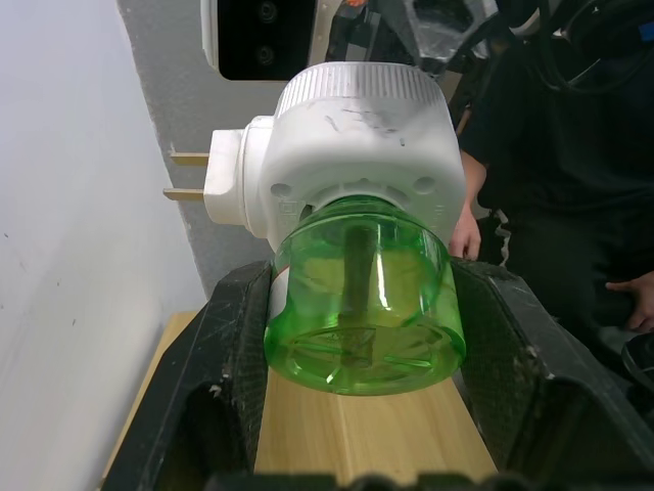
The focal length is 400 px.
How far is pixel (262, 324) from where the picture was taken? I'd estimate 8.1 cm.
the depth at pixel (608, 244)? The camera is 87.0 cm from pixel (608, 244).
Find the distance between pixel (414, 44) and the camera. The depth is 7.9 cm.
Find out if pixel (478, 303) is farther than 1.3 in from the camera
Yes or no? Yes
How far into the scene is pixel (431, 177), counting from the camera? I'd estimate 9.6 cm.
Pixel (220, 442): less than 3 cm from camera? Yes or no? No
